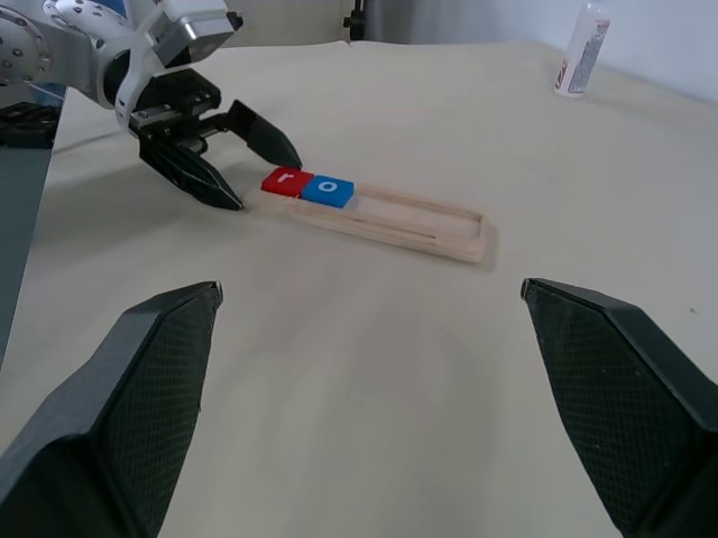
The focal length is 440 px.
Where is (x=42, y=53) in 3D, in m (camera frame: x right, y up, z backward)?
(-0.200, 0.140, -0.282)

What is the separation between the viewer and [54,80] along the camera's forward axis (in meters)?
0.30

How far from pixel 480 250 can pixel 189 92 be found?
22.5cm

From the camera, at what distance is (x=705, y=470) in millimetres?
56

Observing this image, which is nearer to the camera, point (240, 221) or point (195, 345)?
point (195, 345)

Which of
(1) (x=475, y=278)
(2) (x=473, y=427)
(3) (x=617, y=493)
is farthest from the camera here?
(1) (x=475, y=278)

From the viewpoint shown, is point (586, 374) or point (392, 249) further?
point (392, 249)

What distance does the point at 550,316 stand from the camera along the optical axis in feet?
0.30

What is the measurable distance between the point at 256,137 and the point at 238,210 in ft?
0.24

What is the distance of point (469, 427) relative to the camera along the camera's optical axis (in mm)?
179

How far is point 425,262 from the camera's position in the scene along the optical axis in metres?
0.27

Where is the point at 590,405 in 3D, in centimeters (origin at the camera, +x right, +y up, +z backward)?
(4.1, -2.4, -7.6)

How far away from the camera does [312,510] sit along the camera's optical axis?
156 mm

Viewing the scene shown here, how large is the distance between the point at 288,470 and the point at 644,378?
13.8cm

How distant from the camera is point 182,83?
0.991 ft

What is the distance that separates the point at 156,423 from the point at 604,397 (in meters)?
0.07

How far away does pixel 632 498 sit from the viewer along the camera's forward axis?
66 mm

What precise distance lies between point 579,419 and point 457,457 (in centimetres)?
10.0

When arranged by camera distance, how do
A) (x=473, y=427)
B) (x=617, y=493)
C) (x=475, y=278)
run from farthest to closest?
(x=475, y=278) > (x=473, y=427) > (x=617, y=493)

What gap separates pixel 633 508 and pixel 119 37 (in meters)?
0.36

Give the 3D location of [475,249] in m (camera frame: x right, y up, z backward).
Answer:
(0.077, 0.012, -0.278)

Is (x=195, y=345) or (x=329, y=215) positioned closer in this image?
(x=195, y=345)

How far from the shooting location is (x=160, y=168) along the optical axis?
11.87 inches
